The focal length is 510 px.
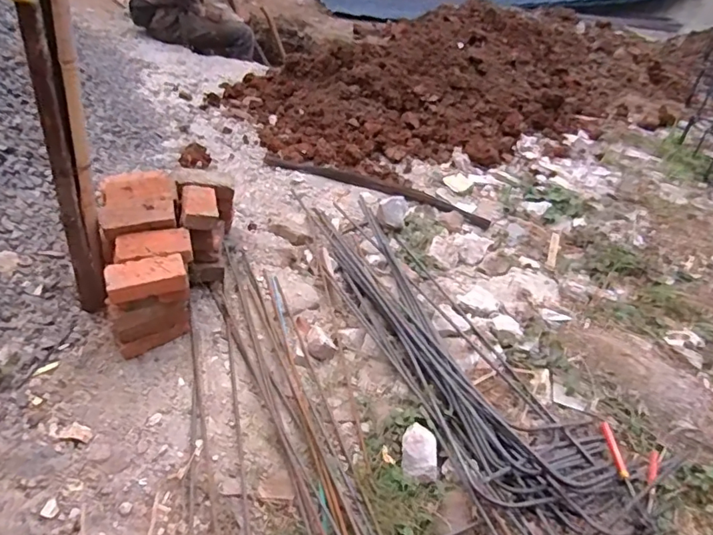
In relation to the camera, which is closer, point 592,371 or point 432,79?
point 592,371

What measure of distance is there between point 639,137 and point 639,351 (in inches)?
59.95

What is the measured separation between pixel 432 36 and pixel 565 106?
0.738 meters

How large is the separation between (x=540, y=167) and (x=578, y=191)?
268 millimetres

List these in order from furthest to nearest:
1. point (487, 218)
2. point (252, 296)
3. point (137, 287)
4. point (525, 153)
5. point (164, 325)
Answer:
point (525, 153)
point (487, 218)
point (252, 296)
point (164, 325)
point (137, 287)

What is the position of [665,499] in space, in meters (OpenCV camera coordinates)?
(0.606, 0.456, 1.003)

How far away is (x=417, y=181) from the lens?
190.4 cm

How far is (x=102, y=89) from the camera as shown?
6.745ft

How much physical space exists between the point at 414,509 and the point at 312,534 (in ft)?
0.626

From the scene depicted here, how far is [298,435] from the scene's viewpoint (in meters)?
1.053

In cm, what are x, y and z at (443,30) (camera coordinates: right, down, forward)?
(43.2, -117.7, 253.8)

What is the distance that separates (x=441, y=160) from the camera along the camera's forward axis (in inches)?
80.21

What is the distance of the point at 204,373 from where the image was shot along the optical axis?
1.137 m

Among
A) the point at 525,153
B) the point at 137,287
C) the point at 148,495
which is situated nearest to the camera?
the point at 148,495

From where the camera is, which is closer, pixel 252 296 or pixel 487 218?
pixel 252 296

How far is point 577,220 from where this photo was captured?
1.759 meters

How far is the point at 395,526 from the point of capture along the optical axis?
0.922 meters

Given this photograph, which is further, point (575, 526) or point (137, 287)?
point (137, 287)

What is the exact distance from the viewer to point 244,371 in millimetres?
1153

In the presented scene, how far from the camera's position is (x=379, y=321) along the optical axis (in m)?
1.323

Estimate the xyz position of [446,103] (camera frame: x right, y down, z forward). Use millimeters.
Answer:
(396, -723, 2259)

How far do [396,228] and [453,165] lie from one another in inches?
21.53

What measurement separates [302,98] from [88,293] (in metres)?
1.333
